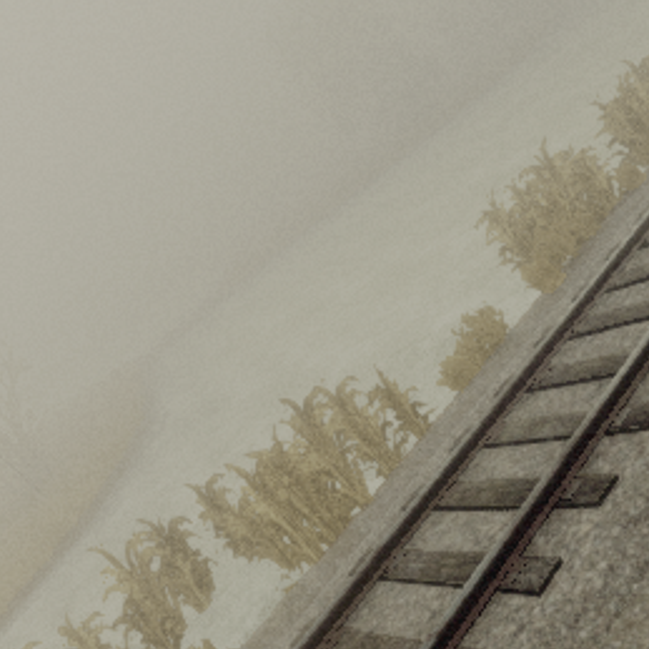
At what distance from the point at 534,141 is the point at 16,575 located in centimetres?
2124

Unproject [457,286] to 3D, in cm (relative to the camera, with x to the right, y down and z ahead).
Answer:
(285, -78, 1907)

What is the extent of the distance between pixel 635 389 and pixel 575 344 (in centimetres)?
192

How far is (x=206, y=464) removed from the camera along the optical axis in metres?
19.3

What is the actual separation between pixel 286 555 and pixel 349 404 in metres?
2.37

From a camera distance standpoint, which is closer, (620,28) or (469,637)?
(469,637)

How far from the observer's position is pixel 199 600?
38.5ft

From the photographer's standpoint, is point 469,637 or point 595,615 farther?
point 469,637

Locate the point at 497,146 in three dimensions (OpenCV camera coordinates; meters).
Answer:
(6.27, -6.66, 32.49)

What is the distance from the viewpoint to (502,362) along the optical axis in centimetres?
1137

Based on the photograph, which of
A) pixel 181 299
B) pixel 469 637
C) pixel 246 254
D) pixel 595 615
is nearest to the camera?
pixel 595 615

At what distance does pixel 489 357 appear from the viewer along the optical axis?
1230cm

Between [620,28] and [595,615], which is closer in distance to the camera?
[595,615]

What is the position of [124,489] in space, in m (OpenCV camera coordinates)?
(-5.84, 4.80, 22.18)

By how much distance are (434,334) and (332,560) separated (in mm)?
8370

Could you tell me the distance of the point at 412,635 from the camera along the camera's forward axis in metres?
6.93

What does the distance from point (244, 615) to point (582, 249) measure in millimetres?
7824

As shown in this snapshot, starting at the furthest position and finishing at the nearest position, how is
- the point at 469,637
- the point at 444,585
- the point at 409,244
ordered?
1. the point at 409,244
2. the point at 444,585
3. the point at 469,637

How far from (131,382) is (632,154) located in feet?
91.3

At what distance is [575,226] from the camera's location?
13.5m

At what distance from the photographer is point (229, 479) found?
17.2 meters
